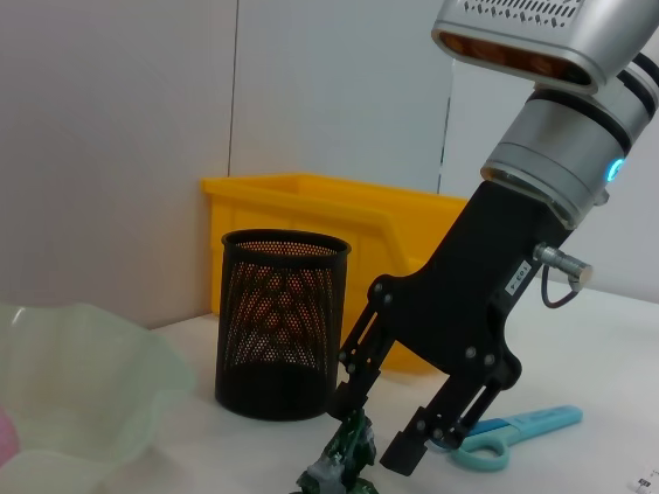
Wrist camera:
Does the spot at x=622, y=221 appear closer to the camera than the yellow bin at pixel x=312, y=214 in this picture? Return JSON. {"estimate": false}
